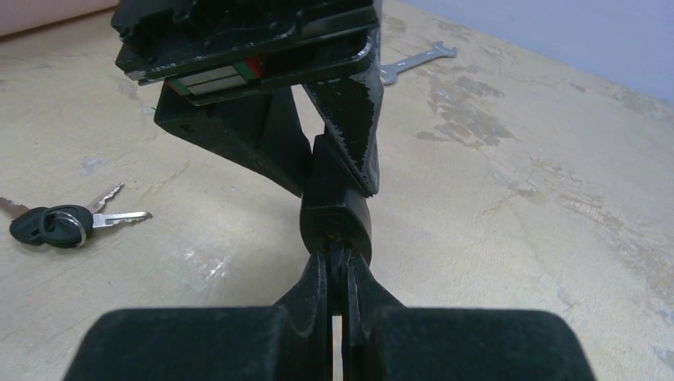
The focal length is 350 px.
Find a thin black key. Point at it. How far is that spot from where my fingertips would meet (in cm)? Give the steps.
Where the fingertips would meet: pixel (339, 256), depth ~ 14.8 cm
Thin black key: pixel (66, 220), depth ~ 19.0 cm
Forward = object depth - fingertip depth = 19.0 - 14.8 = 4.2 cm
Right of the fingertips ~ -15.2 cm
Down from the fingertips ~ -1.2 cm
Straight-line distance = sqrt(forward**2 + right**2 + down**2) = sqrt(4.2**2 + (-15.2)**2 + (-1.2)**2) = 15.8 cm
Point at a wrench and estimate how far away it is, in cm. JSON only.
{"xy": [392, 69], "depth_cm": 40.0}
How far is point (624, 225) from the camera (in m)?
0.30
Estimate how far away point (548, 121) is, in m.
0.40
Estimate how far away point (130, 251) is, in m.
0.20
